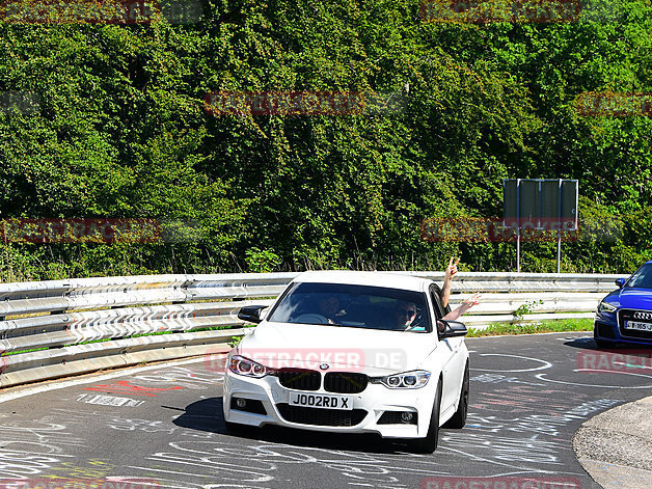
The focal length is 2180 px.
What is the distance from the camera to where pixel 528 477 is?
629 inches

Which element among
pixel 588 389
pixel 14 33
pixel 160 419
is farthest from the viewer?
pixel 14 33

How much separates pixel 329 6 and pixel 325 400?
62297mm

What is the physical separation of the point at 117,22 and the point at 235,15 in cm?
607

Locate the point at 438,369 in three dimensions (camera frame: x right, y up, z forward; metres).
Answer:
(0.92, -1.01, 17.72)

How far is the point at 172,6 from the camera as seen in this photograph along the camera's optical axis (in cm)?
7325

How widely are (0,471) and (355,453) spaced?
3.87 metres

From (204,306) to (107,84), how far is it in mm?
39364

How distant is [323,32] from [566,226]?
73.0 feet

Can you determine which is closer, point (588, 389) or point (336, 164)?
point (588, 389)

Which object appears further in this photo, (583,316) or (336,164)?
(336,164)

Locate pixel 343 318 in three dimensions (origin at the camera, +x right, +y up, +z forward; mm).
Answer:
(151, -649, 19171)

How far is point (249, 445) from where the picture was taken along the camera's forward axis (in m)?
17.0

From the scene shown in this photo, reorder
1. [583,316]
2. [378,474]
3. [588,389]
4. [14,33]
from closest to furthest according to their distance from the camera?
[378,474], [588,389], [583,316], [14,33]

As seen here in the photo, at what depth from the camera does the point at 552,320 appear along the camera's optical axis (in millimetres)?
50757

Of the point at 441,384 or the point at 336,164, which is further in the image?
the point at 336,164

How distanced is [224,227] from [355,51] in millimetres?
10722

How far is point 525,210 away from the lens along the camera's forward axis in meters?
56.0

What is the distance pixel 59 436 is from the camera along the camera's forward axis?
17.0 m

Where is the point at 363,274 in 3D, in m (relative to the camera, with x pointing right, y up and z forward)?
(0.37, -0.29, 21.05)

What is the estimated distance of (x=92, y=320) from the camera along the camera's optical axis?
2563 centimetres

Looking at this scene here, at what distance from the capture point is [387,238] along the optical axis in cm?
7809

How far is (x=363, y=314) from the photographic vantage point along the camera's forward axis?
63.3 feet
